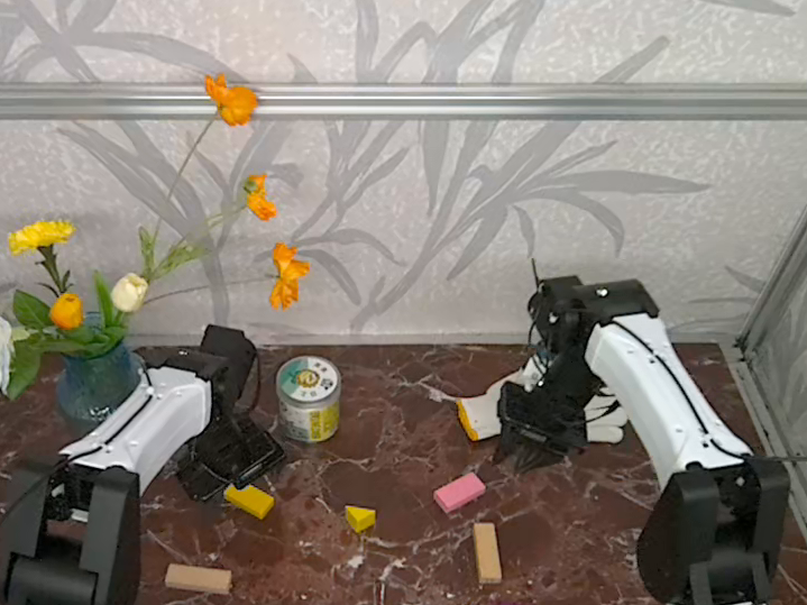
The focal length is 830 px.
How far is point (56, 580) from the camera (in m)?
0.610
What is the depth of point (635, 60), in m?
0.951
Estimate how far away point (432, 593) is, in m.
0.978
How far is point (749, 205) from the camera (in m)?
1.106
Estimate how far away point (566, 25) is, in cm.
92.0
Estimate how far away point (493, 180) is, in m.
1.074
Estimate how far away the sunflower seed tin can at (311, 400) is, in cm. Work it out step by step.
Actual span: about 12.3 cm
Opposite edges: (311, 354), (311, 446)
Apparent span = 446 - 354 = 92 px
Distance = focal length * actual span / apparent span = 830 * 12.3 / 92 = 111.0 cm
